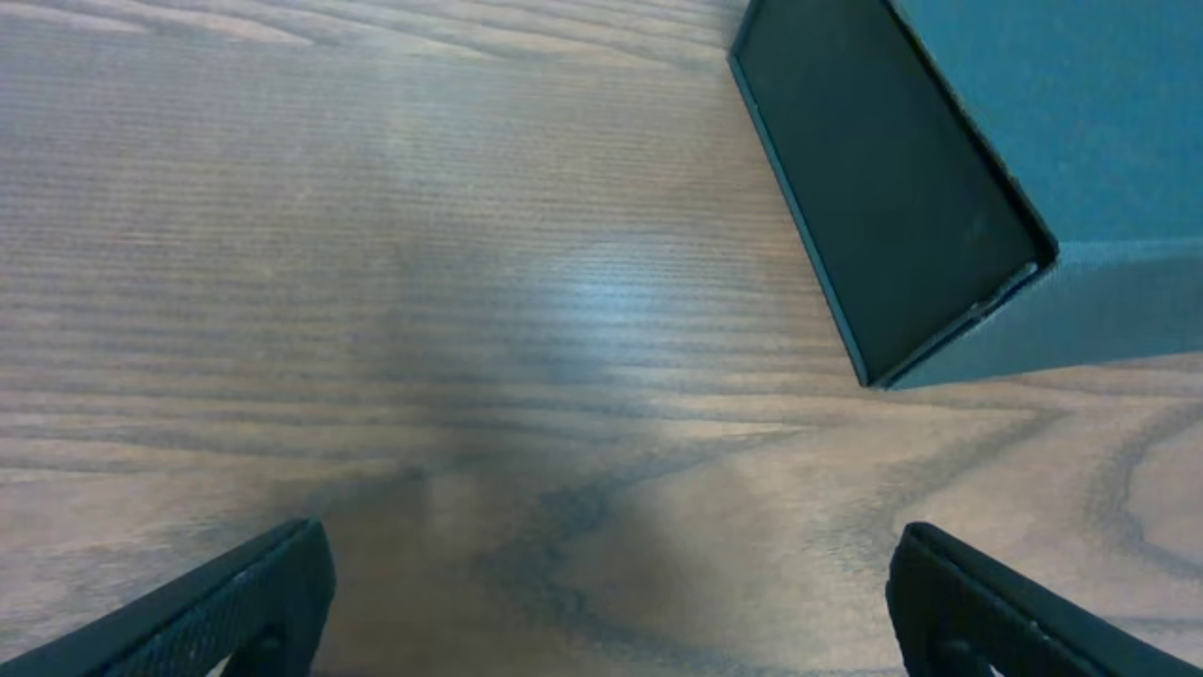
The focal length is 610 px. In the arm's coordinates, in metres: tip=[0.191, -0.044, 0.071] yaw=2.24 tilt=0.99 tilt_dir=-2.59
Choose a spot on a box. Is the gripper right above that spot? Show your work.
Box: at (980, 128)
Going straight down, the gripper lands at: (543, 613)
Error right in the image: about 0.104 m
Error up in the image: about 0.115 m
Image right, in the arm's axes = (cos(yaw), sin(yaw)) = (cos(2.24), sin(2.24)) = (-0.620, 0.784)
Image up, in the arm's axes = (-sin(yaw), cos(yaw)) = (-0.784, -0.620)
Move = error right * image right + error up * image up = 0.104 * (-0.620, 0.784) + 0.115 * (-0.784, -0.620) = (-0.155, 0.010) m
Target = tip + move = (0.191, -0.044) + (-0.155, 0.010) = (0.036, -0.034) m
Distance to move = sqrt((-0.155)^2 + 0.010^2) = 0.155 m
Lined up (within 0.02 m)? 0.155 >= 0.02, so no
